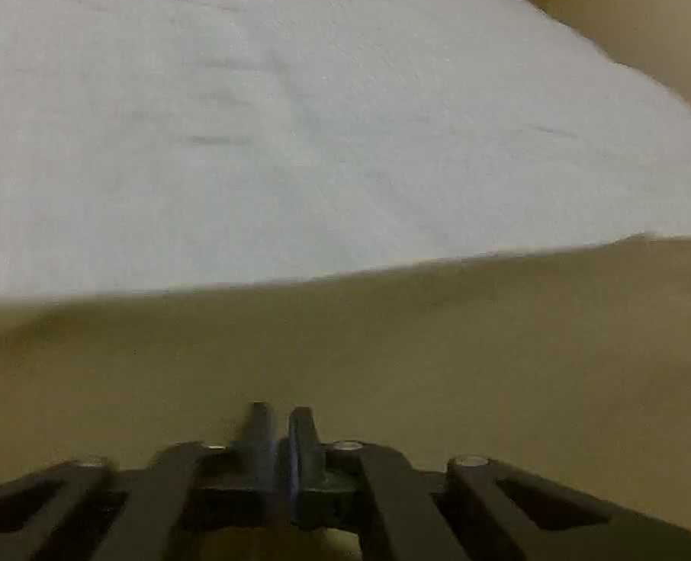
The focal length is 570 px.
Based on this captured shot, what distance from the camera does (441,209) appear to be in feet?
1.080

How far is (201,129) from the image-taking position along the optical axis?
0.315 meters

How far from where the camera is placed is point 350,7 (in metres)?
0.699

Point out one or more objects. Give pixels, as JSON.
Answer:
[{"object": "garment", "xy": [213, 358]}]

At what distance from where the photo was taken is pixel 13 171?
0.227 metres

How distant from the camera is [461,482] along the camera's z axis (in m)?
0.091

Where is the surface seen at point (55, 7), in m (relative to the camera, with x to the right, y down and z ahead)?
(-0.256, -0.252, 0.427)

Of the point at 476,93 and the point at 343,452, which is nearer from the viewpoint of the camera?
the point at 343,452

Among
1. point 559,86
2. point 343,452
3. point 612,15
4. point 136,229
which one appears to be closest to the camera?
point 343,452

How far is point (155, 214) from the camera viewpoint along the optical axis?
238mm

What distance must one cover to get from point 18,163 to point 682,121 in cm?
103.3

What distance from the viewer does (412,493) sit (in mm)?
88

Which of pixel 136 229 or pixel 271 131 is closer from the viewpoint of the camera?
pixel 136 229

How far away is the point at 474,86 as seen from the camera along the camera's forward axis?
0.576 m

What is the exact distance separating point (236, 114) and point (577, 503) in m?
0.318

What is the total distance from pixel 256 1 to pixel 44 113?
1.340 feet

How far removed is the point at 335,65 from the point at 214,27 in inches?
4.70

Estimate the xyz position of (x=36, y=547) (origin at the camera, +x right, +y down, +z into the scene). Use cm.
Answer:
(-4.0, 3.6, 6.2)
